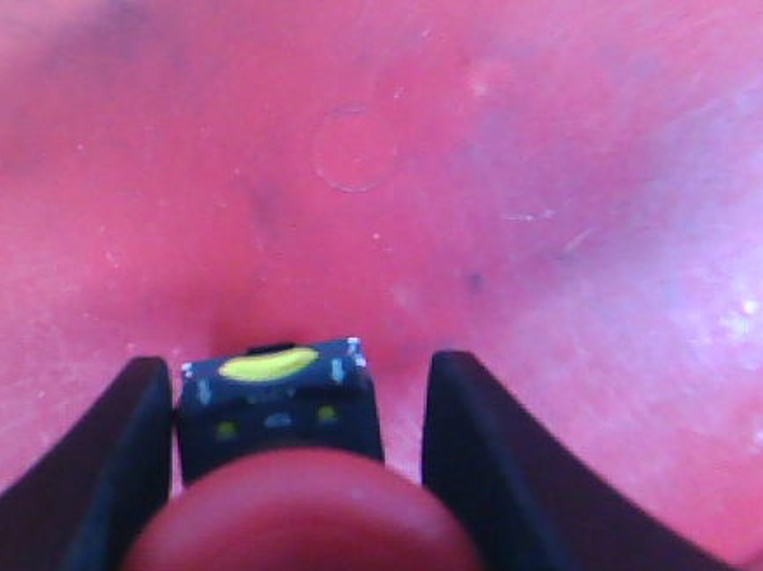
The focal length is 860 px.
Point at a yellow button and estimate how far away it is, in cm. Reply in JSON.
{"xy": [276, 366], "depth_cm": 12.2}
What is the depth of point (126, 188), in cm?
16.5
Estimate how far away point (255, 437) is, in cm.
11.6
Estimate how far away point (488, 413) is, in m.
0.097
